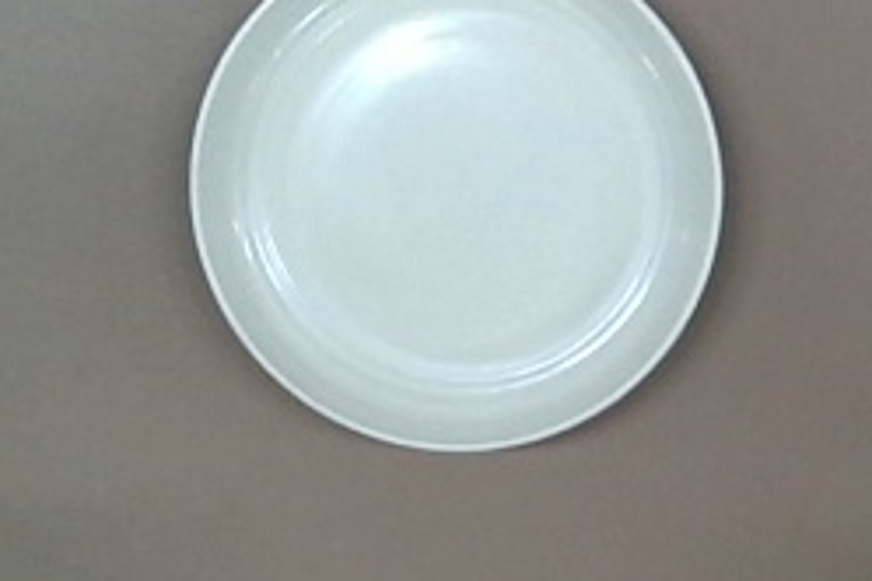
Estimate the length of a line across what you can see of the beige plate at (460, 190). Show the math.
True size ~ 20.1 cm
Opposite edges: (190, 187), (726, 187)
Size in the image = 726 - 190 = 536 px
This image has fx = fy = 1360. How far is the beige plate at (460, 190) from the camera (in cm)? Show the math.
Distance = focal length * true size / size in the image = 1360 * 20.1 / 536 = 51.0 cm
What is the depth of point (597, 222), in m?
0.53
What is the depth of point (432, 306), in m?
0.53
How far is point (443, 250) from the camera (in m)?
0.53
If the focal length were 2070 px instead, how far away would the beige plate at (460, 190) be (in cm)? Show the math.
Distance = focal length * true size / size in the image = 2070 * 20.1 / 536 = 77.6 cm
